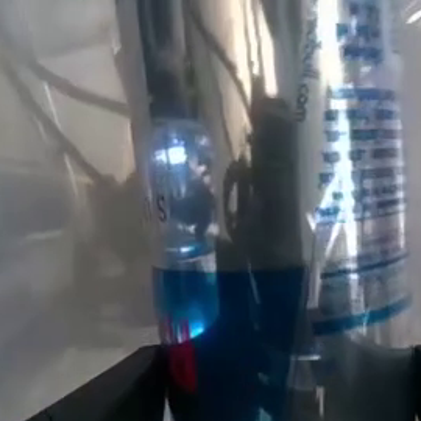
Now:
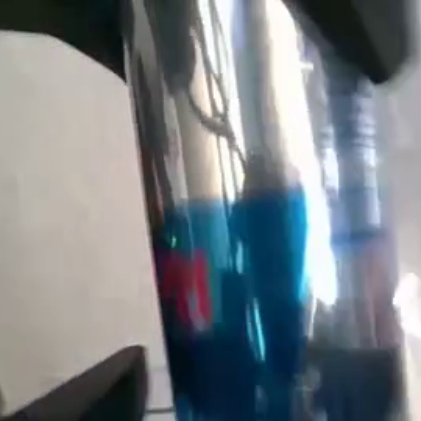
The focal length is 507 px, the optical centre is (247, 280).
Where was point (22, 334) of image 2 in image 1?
out of view
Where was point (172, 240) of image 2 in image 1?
moved
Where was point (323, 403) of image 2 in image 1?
moved
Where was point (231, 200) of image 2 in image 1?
moved
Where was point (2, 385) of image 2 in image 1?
out of view
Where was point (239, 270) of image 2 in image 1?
moved
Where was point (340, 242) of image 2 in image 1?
moved
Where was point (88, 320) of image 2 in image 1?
out of view
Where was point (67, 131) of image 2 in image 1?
out of view
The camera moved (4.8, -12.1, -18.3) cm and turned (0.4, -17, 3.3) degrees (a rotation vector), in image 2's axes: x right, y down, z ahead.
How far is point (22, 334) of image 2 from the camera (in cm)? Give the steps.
Same point in image 1: out of view, so can't triangulate
Estimated depth ≈ 34.2 cm
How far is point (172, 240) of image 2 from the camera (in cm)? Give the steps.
Same point in image 1: it moved, so can't triangulate
Estimated depth ≈ 9.2 cm
